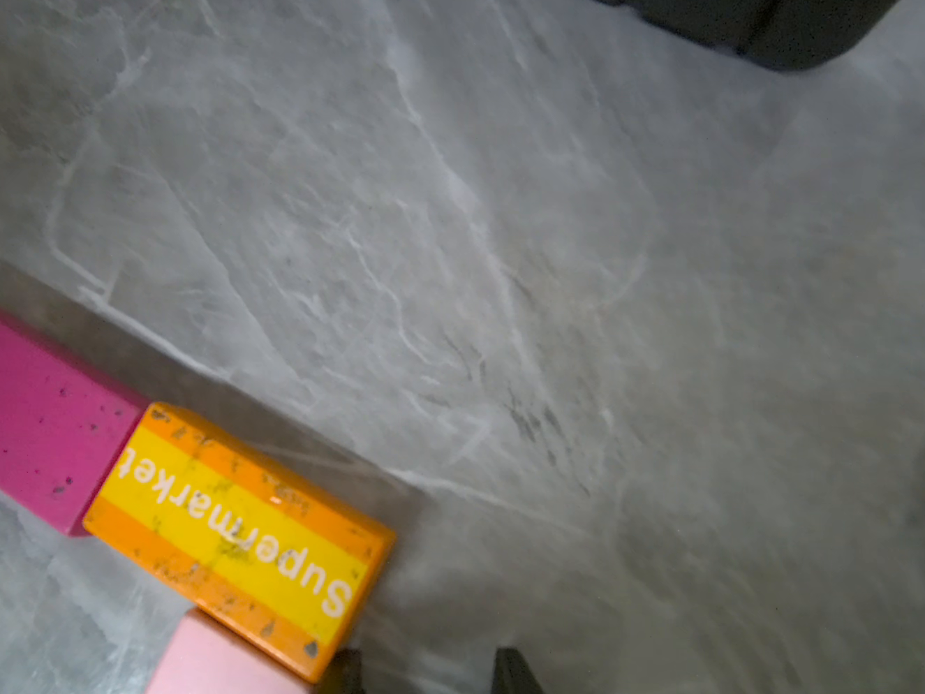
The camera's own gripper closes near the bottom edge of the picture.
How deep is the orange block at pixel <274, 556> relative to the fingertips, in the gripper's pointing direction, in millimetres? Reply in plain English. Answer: The gripper's remaining advance to be level with the orange block at pixel <274, 556> is 8 mm.
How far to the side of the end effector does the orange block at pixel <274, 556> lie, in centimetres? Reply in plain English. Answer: Centering the tool tip on the orange block at pixel <274, 556> calls for a sideways translation of 3.0 cm to the left.
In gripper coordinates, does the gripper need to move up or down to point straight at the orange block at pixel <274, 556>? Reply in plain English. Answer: For pointing at the orange block at pixel <274, 556>, the required vertical shift in the gripper's frame is up.
